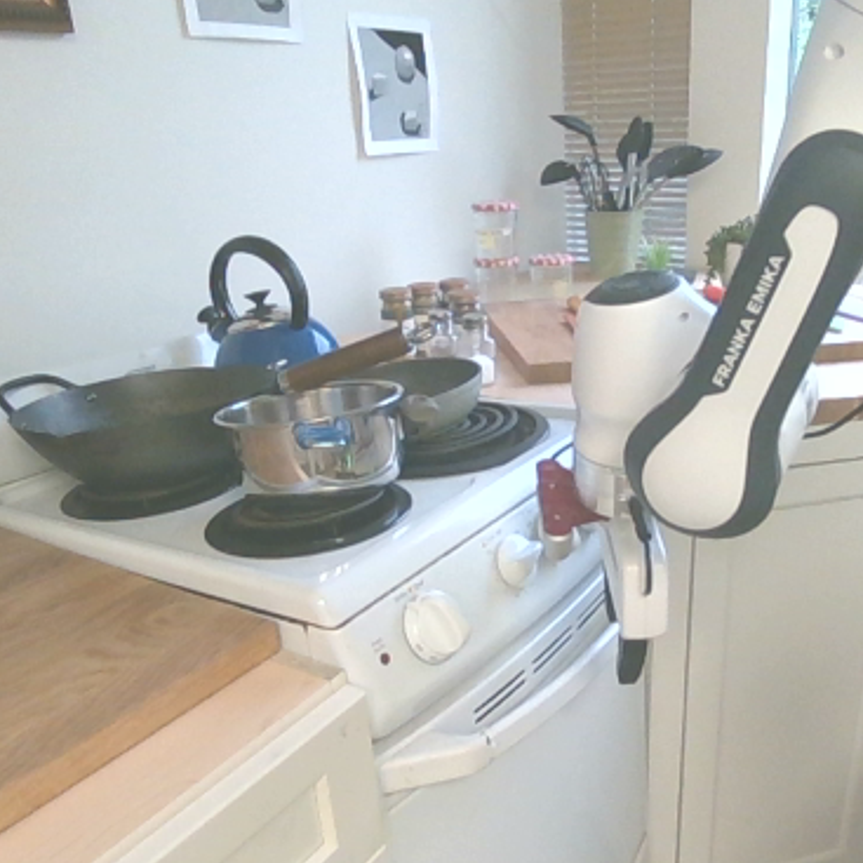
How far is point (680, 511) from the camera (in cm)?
58.8
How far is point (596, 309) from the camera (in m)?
0.648
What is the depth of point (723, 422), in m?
0.555
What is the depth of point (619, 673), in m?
0.810
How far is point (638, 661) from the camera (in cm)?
79.9
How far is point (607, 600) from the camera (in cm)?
87.9
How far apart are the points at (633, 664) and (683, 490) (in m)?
0.268
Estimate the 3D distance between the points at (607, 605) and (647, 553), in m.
0.201
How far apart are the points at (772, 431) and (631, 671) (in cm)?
32.4
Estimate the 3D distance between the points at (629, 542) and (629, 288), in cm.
18.7
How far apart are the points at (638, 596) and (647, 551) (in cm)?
3.5
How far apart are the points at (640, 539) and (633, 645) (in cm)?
14.0
